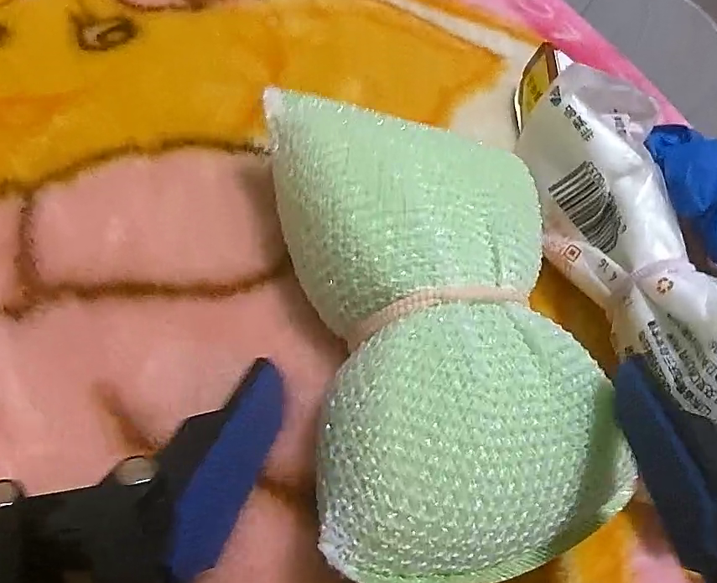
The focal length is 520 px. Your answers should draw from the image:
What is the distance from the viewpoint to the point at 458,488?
0.09m

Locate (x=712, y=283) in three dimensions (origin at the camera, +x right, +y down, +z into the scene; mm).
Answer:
(94, 0, 115)

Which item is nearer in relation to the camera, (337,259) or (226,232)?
(337,259)

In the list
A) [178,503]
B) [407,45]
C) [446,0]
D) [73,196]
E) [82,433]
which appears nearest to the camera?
[178,503]

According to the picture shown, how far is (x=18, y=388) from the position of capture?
0.10 meters

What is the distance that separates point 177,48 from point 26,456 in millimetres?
150

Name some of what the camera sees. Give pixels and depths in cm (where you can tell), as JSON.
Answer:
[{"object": "white bag", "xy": [653, 244], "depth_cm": 14.1}, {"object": "green mesh sponge", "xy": [444, 345]}]

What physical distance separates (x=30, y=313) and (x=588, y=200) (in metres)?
0.17

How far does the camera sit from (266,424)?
0.10 m

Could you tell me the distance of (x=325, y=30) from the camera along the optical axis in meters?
0.21

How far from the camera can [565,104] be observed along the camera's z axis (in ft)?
0.49

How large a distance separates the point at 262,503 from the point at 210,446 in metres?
0.03

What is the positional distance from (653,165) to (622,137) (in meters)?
0.01

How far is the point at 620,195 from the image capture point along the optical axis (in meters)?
0.15

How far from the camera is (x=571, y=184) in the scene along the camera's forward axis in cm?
15.7

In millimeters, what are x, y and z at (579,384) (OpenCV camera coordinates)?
(50, 22, 109)

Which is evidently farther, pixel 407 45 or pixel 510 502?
pixel 407 45

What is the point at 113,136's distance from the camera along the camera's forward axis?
142mm
